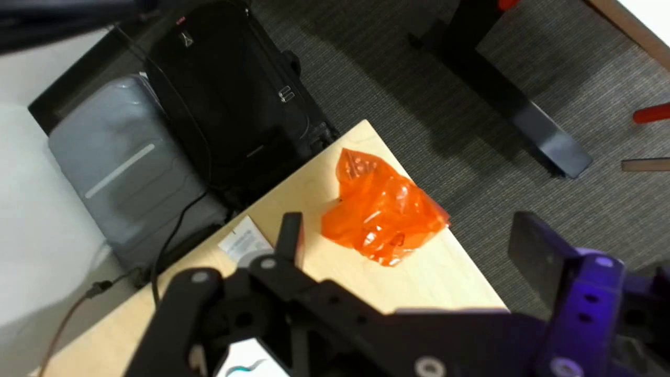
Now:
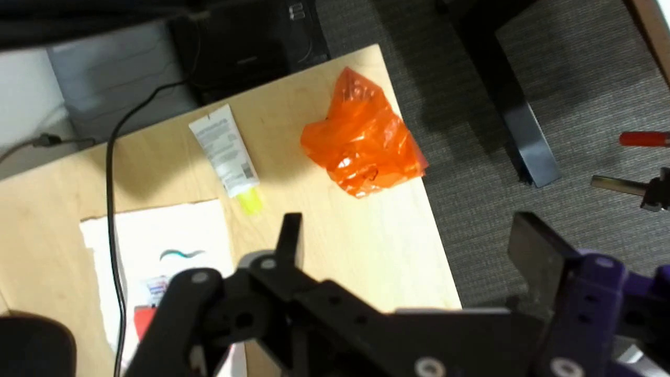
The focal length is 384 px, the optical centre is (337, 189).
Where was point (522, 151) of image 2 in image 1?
[543, 147]
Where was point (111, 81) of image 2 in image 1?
[142, 208]
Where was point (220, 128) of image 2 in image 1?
[246, 239]
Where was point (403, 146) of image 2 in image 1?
[420, 204]
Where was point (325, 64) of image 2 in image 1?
[324, 151]
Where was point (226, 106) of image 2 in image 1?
[246, 217]
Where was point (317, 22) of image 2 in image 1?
[307, 97]
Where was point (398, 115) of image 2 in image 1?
[405, 177]
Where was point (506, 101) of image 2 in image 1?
[509, 108]
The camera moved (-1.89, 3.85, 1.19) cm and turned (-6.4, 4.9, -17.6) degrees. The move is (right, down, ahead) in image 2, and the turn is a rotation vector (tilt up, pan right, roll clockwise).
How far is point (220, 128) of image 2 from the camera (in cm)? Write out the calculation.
Same point in image 1: (246, 239)
Lens distortion: small
Without the rotation = (246, 239) rotated by (6.4, -4.9, 17.6) degrees = (207, 162)
Shift in y = 162 - 128 = 34 px
Pixels from centre = 162 - 189 = -27 px
Depth = (focal length * move down - pixels from centre * move ahead) / shift = (384 * 3.85 - (-27) * 1.19) / 34 = (1478.4 - (-32.13)) / 34 = 1510.53 / 34 = 44.4 cm
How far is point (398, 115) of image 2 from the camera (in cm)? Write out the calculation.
Same point in image 1: (405, 177)
Lens distortion: small
Without the rotation = (405, 177) rotated by (6.4, -4.9, 17.6) degrees = (379, 151)
Shift in y = 151 - 115 = 36 px
Pixels from centre = 151 - 189 = -38 px
Depth = (focal length * move down - pixels from centre * move ahead) / shift = (384 * 3.85 - (-38) * 1.19) / 36 = (1478.4 - (-45.22)) / 36 = 1523.62 / 36 = 42.3 cm
